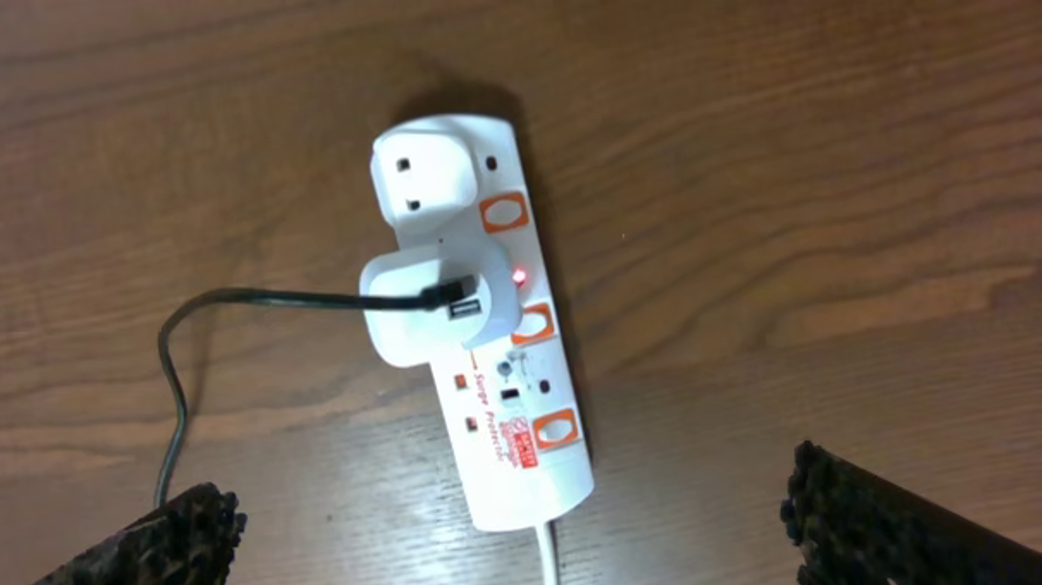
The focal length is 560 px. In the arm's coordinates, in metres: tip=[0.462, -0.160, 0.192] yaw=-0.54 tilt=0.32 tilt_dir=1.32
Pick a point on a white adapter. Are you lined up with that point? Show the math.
White adapter: pixel (444, 166)
Spot straight below the gripper: (523, 335)
Offset right in the image ≈ -0.037 m
Offset up in the image ≈ 0.079 m
Image right, in the arm's axes = (cos(yaw), sin(yaw)) = (cos(-0.54), sin(-0.54)) = (0.858, -0.514)
Image up, in the arm's axes = (-sin(yaw), cos(yaw)) = (0.514, 0.858)
Move = offset right × image right + offset up × image up = -0.037 × (0.858, -0.514) + 0.079 × (0.514, 0.858) = (0.009, 0.087) m
New position = tip + move = (0.462, -0.160) + (0.009, 0.087) = (0.471, -0.073) m
Length of the move = √(0.009² + 0.087²) = 0.087 m
Lined up (within 0.02 m)? 0.087 ≥ 0.02, so no
